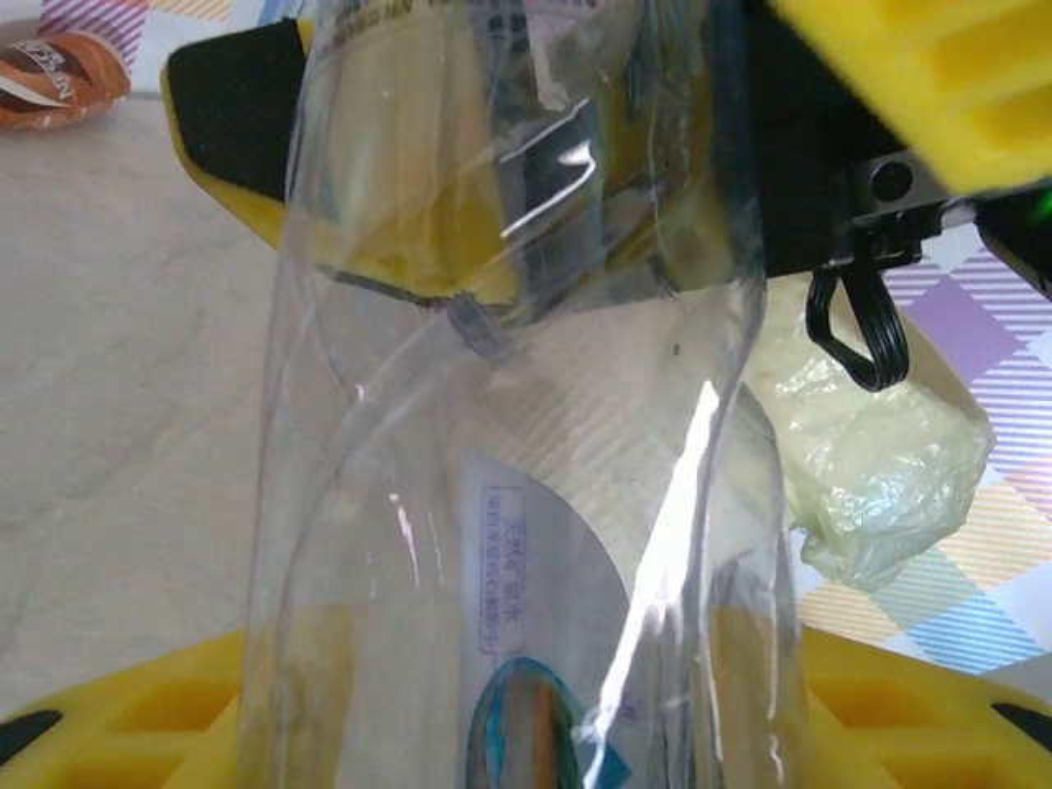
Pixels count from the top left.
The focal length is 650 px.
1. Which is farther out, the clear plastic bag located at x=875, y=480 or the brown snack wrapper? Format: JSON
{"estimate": "brown snack wrapper"}
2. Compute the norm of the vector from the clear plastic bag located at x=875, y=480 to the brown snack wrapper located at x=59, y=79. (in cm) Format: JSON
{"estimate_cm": 60.7}
